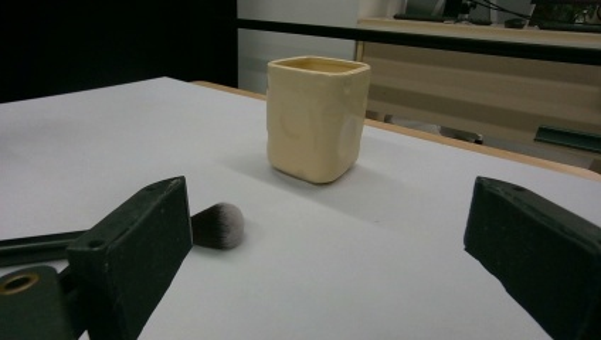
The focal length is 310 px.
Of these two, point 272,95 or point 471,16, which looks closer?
point 272,95

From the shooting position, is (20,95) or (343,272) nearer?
(343,272)

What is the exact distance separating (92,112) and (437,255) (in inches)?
20.09

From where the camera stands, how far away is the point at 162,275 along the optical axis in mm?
77

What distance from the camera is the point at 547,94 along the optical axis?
3.795 feet

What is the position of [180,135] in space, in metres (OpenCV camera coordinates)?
(-0.158, -0.046, 0.408)

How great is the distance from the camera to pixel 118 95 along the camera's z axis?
56.3cm

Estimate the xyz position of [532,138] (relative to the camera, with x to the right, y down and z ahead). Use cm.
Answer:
(94.7, -12.8, 124.4)

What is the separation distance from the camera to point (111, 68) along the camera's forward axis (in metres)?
1.37

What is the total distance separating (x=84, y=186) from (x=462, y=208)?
1.164 ft

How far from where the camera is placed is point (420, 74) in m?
1.39

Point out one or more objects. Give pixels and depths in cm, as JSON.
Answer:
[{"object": "cup", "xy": [316, 116], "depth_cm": 27.0}]

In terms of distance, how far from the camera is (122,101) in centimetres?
52.9

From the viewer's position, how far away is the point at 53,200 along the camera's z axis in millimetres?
265

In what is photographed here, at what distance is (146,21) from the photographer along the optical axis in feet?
4.71

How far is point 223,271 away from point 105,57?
1499 mm

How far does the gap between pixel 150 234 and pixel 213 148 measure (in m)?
0.32

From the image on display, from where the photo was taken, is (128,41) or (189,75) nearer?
(128,41)
